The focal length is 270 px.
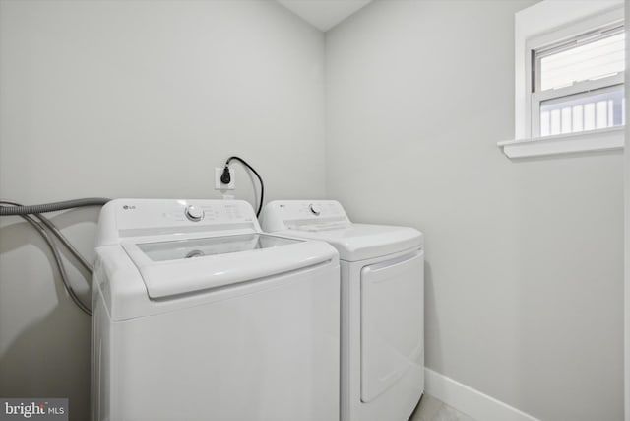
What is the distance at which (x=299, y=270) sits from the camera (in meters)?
0.78

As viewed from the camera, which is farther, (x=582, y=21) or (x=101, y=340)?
(x=582, y=21)

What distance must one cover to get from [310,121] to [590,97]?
1462mm

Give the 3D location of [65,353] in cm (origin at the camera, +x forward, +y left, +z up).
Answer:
(106, 97, -56)

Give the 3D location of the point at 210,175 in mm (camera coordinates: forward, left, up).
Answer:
(1458, 563, 185)

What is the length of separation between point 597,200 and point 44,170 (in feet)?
6.74

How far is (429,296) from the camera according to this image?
4.87 feet

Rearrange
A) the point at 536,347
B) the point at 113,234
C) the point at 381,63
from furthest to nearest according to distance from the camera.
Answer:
1. the point at 381,63
2. the point at 536,347
3. the point at 113,234

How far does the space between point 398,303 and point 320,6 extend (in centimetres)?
188

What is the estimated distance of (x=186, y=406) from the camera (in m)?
0.57

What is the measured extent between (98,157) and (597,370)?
212 cm

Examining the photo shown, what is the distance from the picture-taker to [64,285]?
1063mm

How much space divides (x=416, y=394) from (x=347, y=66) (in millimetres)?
2002

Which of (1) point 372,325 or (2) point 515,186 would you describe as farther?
(2) point 515,186

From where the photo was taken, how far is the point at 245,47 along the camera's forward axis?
1610 millimetres

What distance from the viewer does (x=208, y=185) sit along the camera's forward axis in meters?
1.45

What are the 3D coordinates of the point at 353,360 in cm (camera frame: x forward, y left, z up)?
(95, -14, -52)

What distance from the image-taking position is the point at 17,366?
966 mm

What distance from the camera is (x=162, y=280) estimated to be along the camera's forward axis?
55 cm

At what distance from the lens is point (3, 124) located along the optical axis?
0.94 metres

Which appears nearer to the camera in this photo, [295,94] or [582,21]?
[582,21]

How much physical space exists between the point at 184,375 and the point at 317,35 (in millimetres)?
2226

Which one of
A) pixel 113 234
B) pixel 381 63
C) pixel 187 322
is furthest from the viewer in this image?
pixel 381 63
